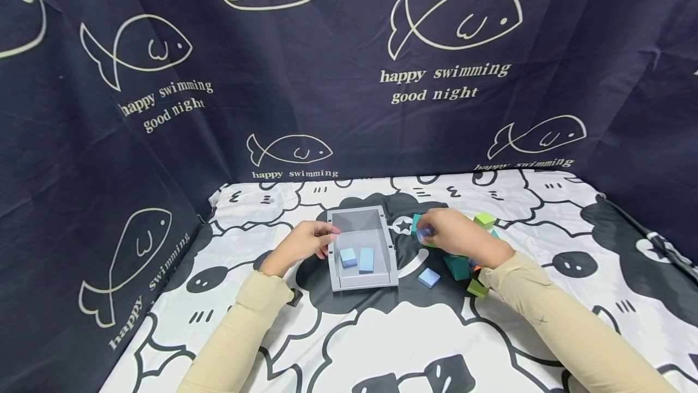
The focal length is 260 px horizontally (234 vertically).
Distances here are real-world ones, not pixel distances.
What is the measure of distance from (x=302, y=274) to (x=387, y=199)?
31.1cm

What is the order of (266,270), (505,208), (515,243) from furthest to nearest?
(505,208) > (515,243) > (266,270)

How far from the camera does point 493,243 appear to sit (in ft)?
1.232

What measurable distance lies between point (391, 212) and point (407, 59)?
14.73 inches

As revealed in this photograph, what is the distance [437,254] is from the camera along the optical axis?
0.535 meters

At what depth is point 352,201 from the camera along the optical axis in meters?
0.700

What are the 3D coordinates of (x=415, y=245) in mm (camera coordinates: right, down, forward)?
(159, 121, 561)

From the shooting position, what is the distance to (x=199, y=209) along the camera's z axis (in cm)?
71.1

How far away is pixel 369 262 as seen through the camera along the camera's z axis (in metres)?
0.527

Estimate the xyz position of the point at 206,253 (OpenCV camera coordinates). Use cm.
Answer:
(-31.6, 14.9, 59.5)

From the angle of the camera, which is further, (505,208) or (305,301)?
(505,208)

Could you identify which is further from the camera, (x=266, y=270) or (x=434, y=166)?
(x=434, y=166)

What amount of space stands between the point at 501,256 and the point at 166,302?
0.611 m

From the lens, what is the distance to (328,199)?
71.2cm

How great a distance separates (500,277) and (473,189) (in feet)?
1.291

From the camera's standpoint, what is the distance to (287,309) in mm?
475

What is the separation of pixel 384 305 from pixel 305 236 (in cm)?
20.1

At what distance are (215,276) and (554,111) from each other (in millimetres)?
861

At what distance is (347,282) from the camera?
477 mm

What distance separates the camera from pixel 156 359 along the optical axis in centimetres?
42.6

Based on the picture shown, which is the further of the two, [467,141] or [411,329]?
[467,141]

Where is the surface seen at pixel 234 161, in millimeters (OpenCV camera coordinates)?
(-317, -112, 748)

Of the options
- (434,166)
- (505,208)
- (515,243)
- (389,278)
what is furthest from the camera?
(434,166)
